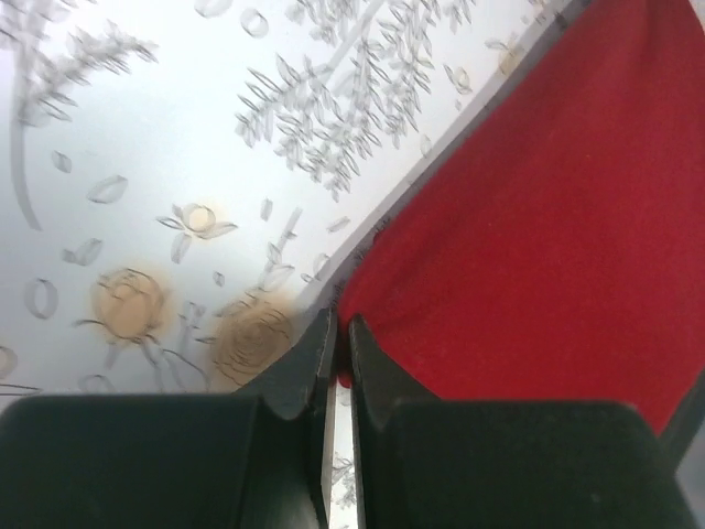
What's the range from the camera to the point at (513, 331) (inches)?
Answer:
7.5in.
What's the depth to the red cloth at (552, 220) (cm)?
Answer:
19.1cm.
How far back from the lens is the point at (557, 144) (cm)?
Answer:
18.1cm.
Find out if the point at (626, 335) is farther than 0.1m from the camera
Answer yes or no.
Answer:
Yes.
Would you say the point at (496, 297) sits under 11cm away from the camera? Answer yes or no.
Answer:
No.
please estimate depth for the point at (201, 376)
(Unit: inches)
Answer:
5.2in.
